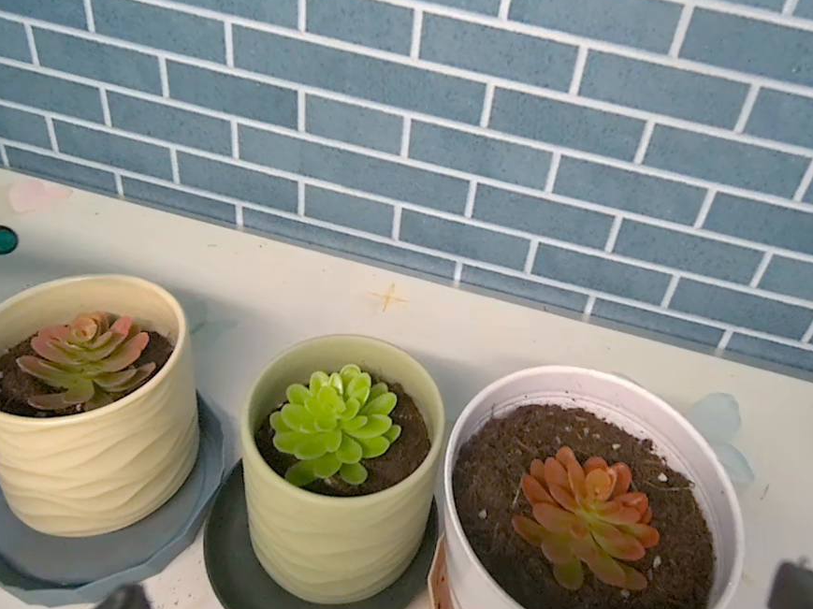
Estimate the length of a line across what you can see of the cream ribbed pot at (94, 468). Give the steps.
True size ≈ 13.2 cm
Opposite edges: (39, 285), (145, 516)
Size in the image = √((145 - 39)² + (516 - 285)²) = 254 px
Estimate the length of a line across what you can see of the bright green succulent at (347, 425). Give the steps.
True size ≈ 5.9 cm
Opposite edges: (273, 437), (389, 419)
Size in the image = √((389 - 273)² + (437 - 419)²) = 117 px
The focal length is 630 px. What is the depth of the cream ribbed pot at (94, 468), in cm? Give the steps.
Depth = focal length × true size / size in the image = 630 × 13.2 / 254 = 32.7 cm
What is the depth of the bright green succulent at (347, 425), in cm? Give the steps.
Depth = focal length × true size / size in the image = 630 × 5.9 / 117 = 31.8 cm
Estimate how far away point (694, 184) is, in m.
0.503
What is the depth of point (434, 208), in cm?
55.9
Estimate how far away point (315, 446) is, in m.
0.313
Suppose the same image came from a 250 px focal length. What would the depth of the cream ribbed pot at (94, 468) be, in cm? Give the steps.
Depth = focal length × true size / size in the image = 250 × 13.2 / 254 = 13.0 cm
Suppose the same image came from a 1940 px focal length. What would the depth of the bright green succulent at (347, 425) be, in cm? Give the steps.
Depth = focal length × true size / size in the image = 1940 × 5.9 / 117 = 97.8 cm
